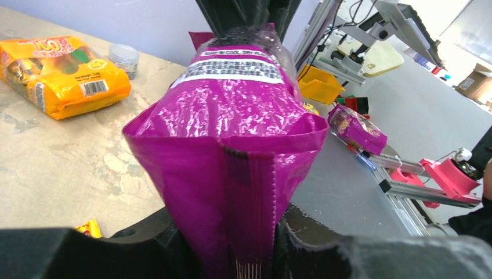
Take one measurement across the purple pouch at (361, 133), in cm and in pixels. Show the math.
Physical size: about 18.6 cm
Edge pixels: (329, 112), (383, 148)
Apparent size = sqrt((383 - 329)^2 + (148 - 112)^2) = 65 px
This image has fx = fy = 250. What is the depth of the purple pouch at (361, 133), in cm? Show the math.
Depth = focal length * physical size / apparent size = 250 * 18.6 / 65 = 71.5 cm
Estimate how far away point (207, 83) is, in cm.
8.9
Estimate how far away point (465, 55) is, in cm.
210.4
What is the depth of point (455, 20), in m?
2.131
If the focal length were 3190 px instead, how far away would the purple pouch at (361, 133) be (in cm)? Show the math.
Depth = focal length * physical size / apparent size = 3190 * 18.6 / 65 = 912.8 cm
